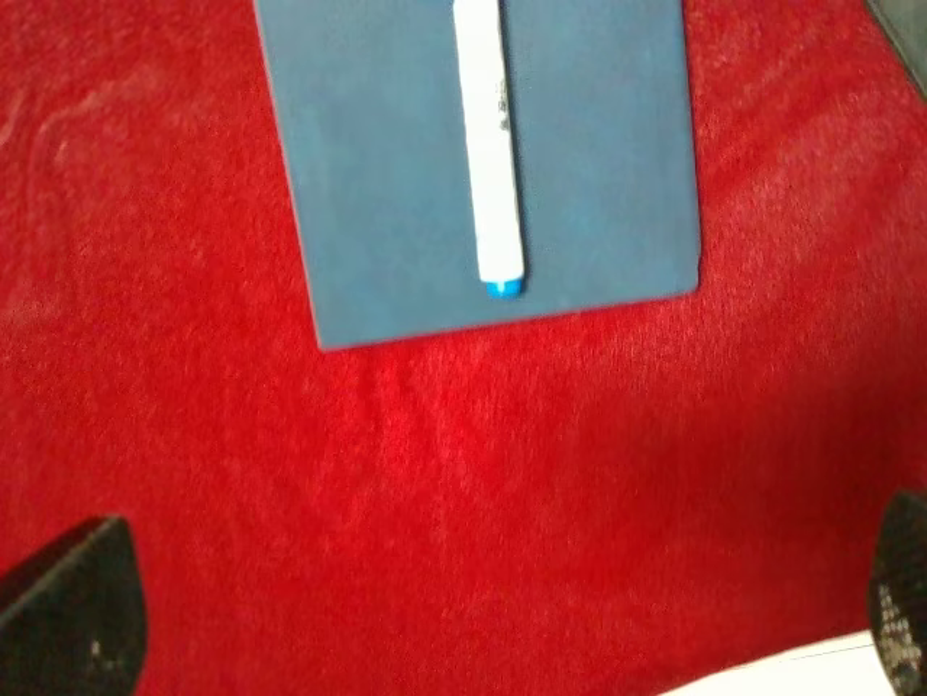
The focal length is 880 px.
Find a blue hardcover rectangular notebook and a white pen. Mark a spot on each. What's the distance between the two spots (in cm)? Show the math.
Blue hardcover rectangular notebook: at (365, 83), depth ≈ 31.3 cm
White pen: at (500, 271), depth ≈ 32.2 cm
Offset in the image plane ≈ 8.2 cm
Depth offset = 32.2 - 31.3 = 0.9 cm
Straight-line distance = sqrt(offset in the image plane^2 + depth offset^2) = sqrt(8.2^2 + 0.9^2) = 8.2 cm
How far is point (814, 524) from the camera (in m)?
0.110
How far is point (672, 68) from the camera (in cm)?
32.4
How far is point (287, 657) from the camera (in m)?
0.379
